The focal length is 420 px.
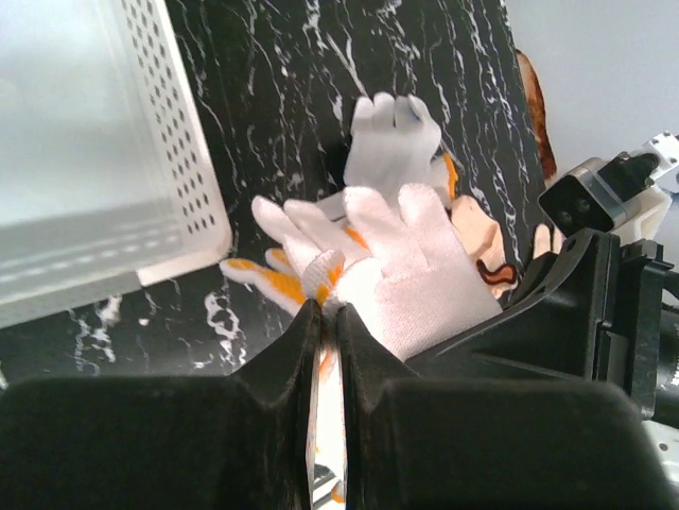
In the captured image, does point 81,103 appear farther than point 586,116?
No

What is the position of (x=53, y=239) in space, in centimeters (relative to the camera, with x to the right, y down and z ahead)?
(-19.9, -1.4, 29.4)

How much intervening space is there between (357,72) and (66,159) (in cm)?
31.2

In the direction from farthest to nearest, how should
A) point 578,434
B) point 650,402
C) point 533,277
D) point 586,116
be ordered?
point 586,116 > point 533,277 > point 650,402 > point 578,434

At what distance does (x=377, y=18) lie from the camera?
0.492 m

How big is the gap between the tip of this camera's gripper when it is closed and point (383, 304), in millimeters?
62

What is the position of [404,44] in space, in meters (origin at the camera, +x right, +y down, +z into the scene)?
(0.091, -0.267, 0.514)

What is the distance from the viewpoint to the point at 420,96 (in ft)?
1.715

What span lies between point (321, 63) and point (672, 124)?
507 mm

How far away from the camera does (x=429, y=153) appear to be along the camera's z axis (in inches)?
17.88

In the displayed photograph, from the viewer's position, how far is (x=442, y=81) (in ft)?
1.801

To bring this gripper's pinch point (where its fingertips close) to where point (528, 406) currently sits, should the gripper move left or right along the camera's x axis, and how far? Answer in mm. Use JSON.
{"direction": "right", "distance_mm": 16}

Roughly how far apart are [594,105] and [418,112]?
14.87 inches

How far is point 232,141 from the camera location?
14.93 inches

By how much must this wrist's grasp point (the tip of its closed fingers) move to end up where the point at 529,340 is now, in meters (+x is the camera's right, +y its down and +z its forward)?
(0.098, 0.021, 0.053)

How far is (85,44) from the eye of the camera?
0.999 ft

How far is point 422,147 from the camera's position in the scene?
1.461ft

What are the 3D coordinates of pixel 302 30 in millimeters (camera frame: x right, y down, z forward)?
(-30, -239, 432)

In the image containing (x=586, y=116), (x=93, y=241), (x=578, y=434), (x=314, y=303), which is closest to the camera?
(x=578, y=434)

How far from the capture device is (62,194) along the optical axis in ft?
0.966

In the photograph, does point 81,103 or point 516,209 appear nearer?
point 81,103

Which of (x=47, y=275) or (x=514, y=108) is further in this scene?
(x=514, y=108)

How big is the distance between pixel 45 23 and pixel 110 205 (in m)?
0.132

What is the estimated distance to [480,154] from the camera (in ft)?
1.901

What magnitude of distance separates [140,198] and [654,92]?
68.8cm

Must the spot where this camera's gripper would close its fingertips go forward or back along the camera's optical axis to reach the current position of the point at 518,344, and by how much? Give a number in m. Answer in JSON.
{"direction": "forward", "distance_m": 0.053}

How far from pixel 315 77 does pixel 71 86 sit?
23.0cm
